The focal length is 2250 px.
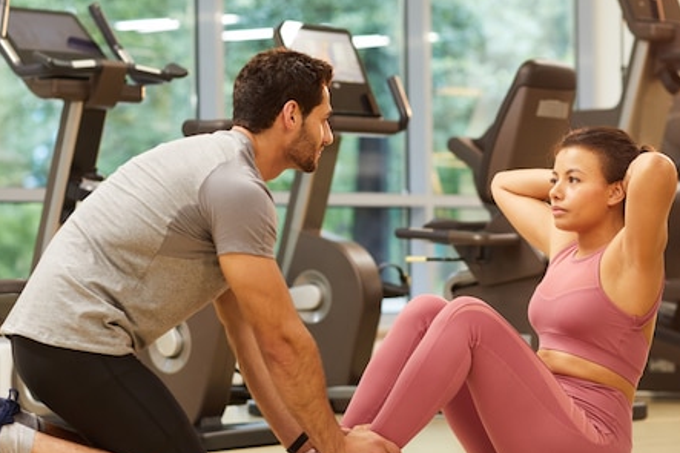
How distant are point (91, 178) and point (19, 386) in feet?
2.71

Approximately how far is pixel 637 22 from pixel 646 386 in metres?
1.77

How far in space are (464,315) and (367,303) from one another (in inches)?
145

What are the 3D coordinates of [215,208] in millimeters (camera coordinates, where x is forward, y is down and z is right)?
(4531, -37, -250)

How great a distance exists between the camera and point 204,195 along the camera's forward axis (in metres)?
4.57

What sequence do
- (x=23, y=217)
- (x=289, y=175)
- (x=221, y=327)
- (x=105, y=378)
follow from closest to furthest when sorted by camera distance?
(x=105, y=378)
(x=221, y=327)
(x=23, y=217)
(x=289, y=175)

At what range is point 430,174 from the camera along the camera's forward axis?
13.0 metres

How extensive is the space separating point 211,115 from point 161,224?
6.78 meters

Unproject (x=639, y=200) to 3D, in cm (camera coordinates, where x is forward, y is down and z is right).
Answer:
(474, -6, 63)

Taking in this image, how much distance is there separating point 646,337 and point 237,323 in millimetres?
928

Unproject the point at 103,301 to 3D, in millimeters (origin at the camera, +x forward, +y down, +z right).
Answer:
(4646, 155, -487)

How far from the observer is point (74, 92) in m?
7.39

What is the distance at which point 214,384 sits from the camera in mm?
7322

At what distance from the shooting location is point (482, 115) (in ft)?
45.2

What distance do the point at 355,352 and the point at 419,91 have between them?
4.67 meters

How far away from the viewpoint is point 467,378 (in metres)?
4.91

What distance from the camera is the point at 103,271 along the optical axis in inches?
183

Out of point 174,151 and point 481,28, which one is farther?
point 481,28

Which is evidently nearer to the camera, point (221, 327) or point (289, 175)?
point (221, 327)

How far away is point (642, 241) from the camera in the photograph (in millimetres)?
4809

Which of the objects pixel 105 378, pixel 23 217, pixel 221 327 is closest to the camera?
pixel 105 378

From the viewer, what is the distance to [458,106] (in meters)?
13.6

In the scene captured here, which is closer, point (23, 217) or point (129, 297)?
point (129, 297)
